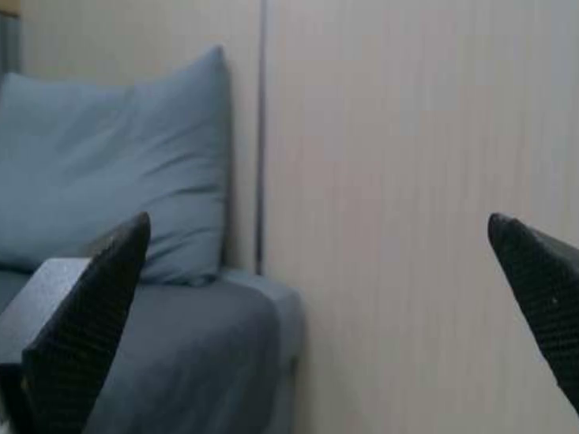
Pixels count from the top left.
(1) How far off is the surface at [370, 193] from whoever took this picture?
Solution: That's 76.2 centimeters.
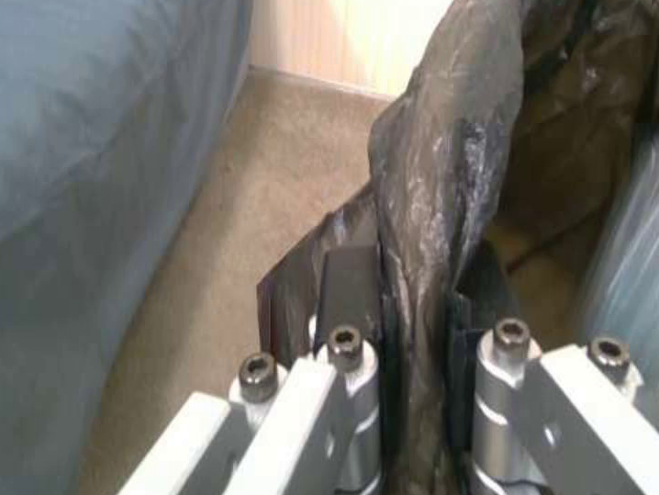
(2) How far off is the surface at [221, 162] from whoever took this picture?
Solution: That's 78.0 centimeters.
